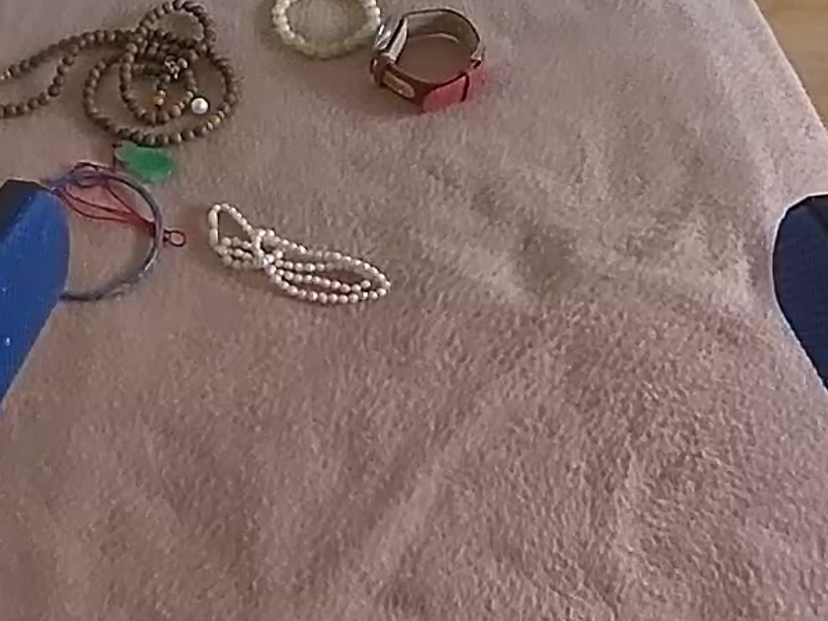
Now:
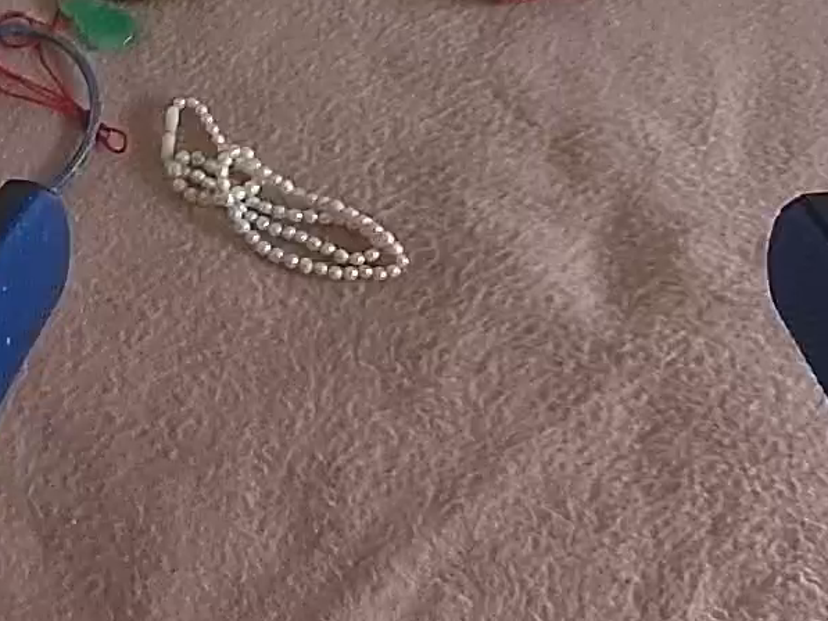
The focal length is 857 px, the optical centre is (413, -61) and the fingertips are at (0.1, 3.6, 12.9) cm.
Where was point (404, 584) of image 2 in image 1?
[426, 487]
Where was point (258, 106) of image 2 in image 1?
[270, 202]
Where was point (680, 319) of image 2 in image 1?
[578, 294]
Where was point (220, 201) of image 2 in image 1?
[258, 266]
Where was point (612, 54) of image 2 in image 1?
[506, 135]
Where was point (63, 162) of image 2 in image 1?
[141, 259]
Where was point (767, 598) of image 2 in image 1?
[682, 470]
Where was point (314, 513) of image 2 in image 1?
[358, 450]
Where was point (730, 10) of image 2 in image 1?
[587, 93]
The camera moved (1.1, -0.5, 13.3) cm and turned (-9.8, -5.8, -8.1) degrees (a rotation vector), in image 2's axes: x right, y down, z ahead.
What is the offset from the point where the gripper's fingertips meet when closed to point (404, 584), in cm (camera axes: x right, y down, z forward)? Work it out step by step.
In image 1: (426, 487)
Lens distortion: too large to triangulate
Depth by eye ≈ 17.0 cm
Right of the camera ≈ -0.2 cm
Down from the camera ≈ 16.2 cm
From the fingertips = (right, down, depth) − fingertips = (-0.2, 16.2, 17.0) − (0.1, 3.6, 12.9) = (-0.3, 12.6, 4.1) cm
Between the fingers? no
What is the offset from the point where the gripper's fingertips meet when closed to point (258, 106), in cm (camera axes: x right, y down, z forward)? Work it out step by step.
In image 1: (270, 202)
Lens distortion: too large to triangulate
Depth by eye ≈ 26.5 cm
Right of the camera ≈ -4.9 cm
Down from the camera ≈ 5.3 cm
From the fingertips = (right, down, depth) − fingertips = (-4.9, 5.3, 26.5) − (0.1, 3.6, 12.9) = (-5.0, 1.7, 13.6) cm
Between the fingers? no
